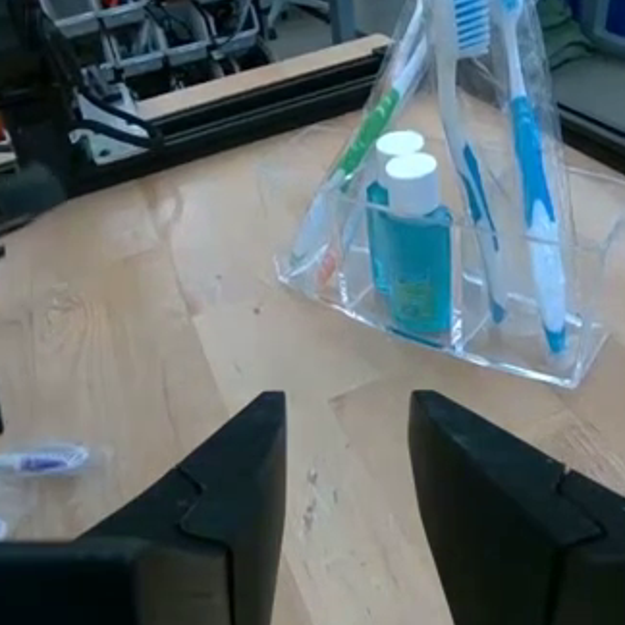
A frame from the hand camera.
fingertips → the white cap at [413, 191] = 18.3 centimetres
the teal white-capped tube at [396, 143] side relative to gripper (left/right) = right
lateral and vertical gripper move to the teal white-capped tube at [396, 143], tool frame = right: 4.0 centimetres, up: 2.5 centimetres
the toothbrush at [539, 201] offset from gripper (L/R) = right: 10.7 centimetres
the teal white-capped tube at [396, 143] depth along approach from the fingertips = 20.1 centimetres
